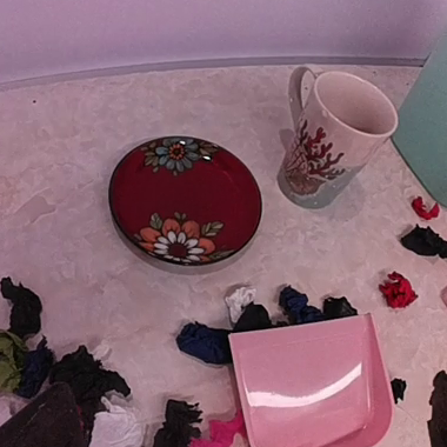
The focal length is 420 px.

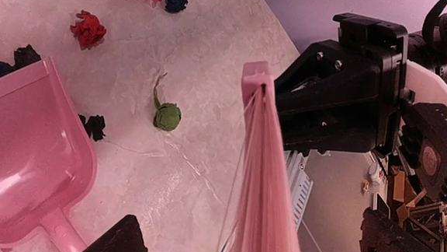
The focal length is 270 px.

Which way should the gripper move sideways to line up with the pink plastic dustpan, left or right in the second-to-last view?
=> right
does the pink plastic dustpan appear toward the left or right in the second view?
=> left
